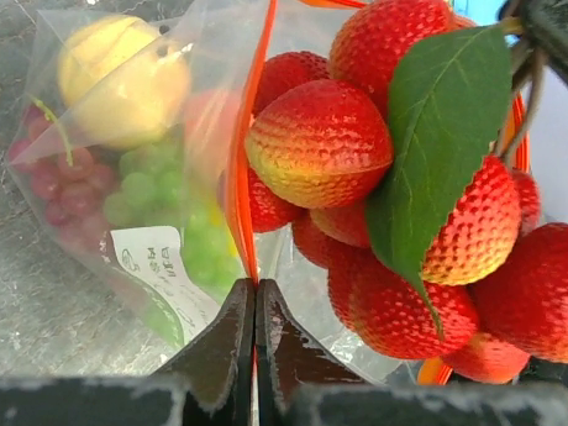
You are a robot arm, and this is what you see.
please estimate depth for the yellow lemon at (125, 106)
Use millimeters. It's roughly 274 mm from the lens.
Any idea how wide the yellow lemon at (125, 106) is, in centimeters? 7.3 cm
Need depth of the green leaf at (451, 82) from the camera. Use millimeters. Maybe 114 mm.
